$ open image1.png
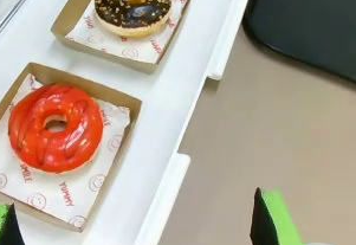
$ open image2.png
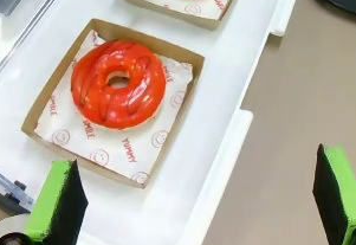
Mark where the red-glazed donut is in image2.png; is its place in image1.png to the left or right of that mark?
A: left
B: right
A
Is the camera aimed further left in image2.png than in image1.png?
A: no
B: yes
B
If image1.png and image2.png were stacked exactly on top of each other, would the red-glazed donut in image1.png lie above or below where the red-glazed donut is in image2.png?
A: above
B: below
B
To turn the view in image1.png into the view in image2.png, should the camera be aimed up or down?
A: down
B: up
A
